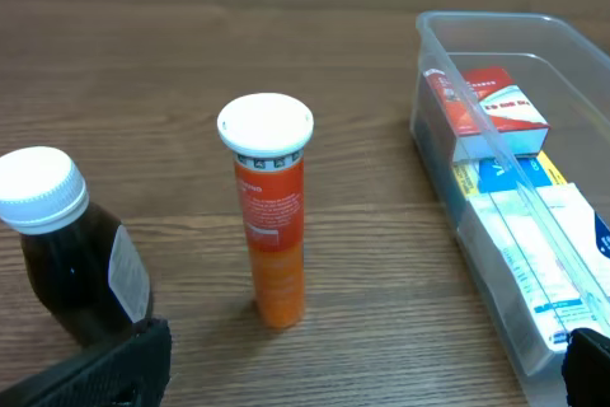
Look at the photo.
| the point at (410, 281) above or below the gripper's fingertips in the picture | above |
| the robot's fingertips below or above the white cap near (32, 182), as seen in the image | below |
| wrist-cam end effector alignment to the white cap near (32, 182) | left 12 centimetres; up 1 centimetre |
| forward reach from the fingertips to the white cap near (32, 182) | 7 centimetres |
